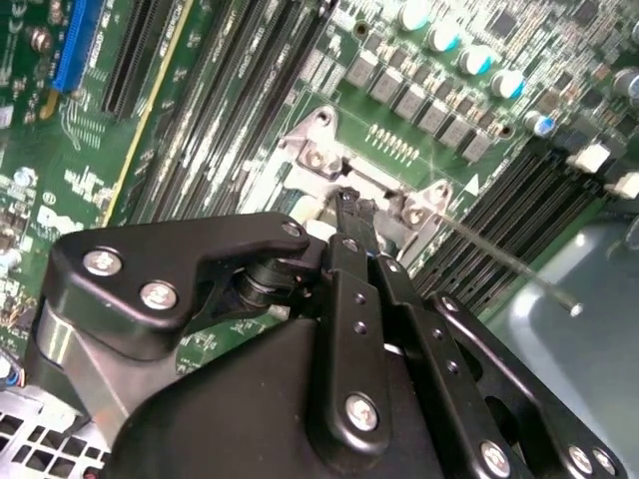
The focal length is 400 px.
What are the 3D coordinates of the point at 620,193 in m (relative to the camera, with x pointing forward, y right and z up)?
(0.142, 0.110, 0.016)

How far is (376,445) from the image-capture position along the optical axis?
0.060 metres

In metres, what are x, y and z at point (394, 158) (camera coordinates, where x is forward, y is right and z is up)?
(0.154, 0.030, 0.031)

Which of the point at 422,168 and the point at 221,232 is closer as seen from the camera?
the point at 221,232

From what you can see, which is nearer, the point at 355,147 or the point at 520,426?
the point at 520,426

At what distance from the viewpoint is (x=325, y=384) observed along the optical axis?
0.067m

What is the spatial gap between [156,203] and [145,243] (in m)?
0.088

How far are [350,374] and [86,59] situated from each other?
0.467ft

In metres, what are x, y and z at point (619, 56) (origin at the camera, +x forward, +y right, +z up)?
(0.136, 0.105, 0.063)

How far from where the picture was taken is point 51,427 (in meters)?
0.245

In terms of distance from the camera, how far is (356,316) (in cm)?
8.8

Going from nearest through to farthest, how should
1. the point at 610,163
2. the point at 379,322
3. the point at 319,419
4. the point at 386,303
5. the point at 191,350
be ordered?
the point at 319,419 < the point at 379,322 < the point at 386,303 < the point at 610,163 < the point at 191,350

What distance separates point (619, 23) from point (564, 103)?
1.09 inches

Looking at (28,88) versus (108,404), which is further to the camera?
(28,88)

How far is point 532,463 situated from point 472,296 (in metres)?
0.102

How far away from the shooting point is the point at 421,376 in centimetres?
8.6

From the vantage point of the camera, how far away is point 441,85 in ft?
0.462

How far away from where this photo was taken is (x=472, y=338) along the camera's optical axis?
0.111 metres

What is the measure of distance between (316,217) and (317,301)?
58mm

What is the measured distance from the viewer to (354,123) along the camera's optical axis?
0.488 ft

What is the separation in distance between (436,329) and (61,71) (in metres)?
0.144

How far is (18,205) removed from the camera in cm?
16.7

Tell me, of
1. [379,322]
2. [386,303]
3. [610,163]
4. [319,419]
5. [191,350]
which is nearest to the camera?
[319,419]
